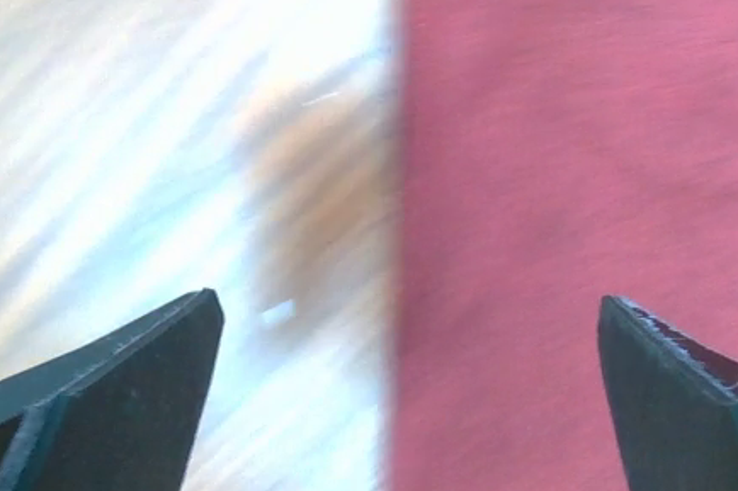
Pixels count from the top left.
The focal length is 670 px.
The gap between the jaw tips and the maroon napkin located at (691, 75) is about 0.130 meters.
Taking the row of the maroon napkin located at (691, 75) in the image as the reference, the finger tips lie below it.
